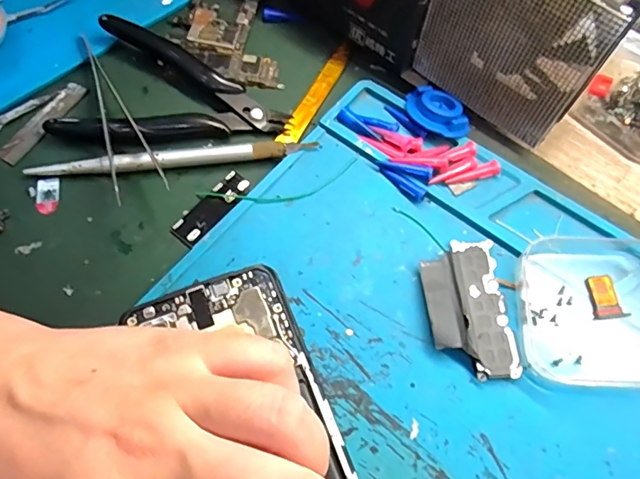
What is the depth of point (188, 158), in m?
0.241
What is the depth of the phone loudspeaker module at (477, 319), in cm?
21.5
